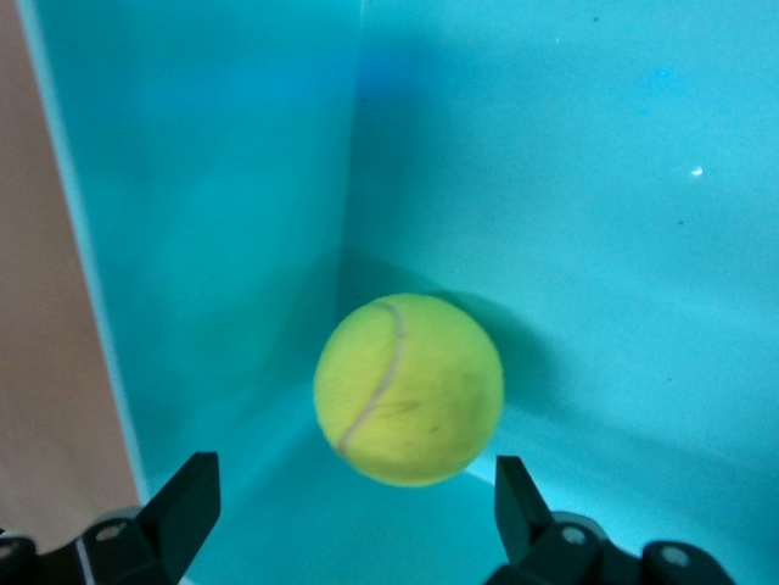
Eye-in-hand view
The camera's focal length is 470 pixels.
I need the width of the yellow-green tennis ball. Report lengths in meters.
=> 0.063 m
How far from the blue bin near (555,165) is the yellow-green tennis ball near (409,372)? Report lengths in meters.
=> 0.078 m
